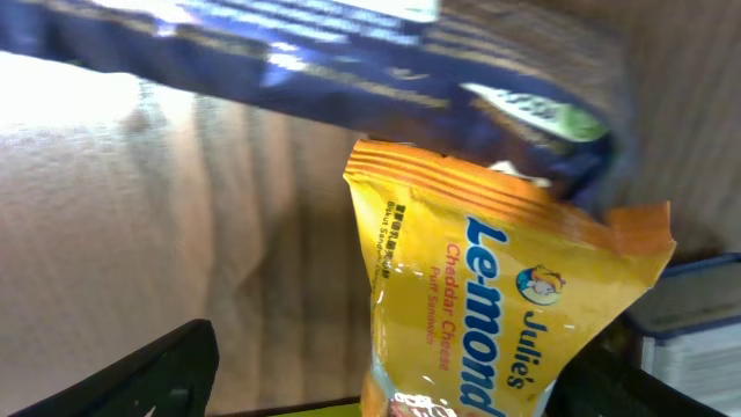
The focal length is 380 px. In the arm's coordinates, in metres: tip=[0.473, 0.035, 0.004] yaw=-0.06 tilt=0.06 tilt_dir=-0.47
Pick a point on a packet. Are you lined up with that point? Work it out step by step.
Packet: at (505, 277)
Going straight down, the gripper lands at: (370, 342)
Error right in the picture: about 0.022 m
Error up in the picture: about 0.032 m
Picture right, in the arm's axes = (cos(yaw), sin(yaw)) = (cos(-0.06), sin(-0.06)) = (0.998, -0.060)
Picture up, in the arm's axes = (-sin(yaw), cos(yaw)) = (0.060, 0.998)
Move = error right * picture right + error up * picture up = 0.022 * (0.998, -0.060) + 0.032 * (0.060, 0.998) = (0.024, 0.031) m
New position = tip + move = (0.473, 0.035) + (0.024, 0.031) = (0.497, 0.066) m
Length of the move = sqrt(0.024^2 + 0.031^2) = 0.039 m
Lined up (within 0.02 m)? 0.039 >= 0.02, so no
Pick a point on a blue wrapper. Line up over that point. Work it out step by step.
Blue wrapper: at (482, 80)
Going straight down, the gripper lands at: (370, 342)
Error right in the picture: about 0.015 m
Error up in the picture: about 0.065 m
Picture right, in the arm's axes = (cos(yaw), sin(yaw)) = (cos(-0.06), sin(-0.06)) = (0.998, -0.060)
Picture up, in the arm's axes = (-sin(yaw), cos(yaw)) = (0.060, 0.998)
Move = error right * picture right + error up * picture up = 0.015 * (0.998, -0.060) + 0.065 * (0.060, 0.998) = (0.019, 0.064) m
New position = tip + move = (0.473, 0.035) + (0.019, 0.064) = (0.492, 0.099) m
Length of the move = sqrt(0.019^2 + 0.064^2) = 0.067 m
Lined up to begin with (within 0.02 m)? 0.067 >= 0.02, so no
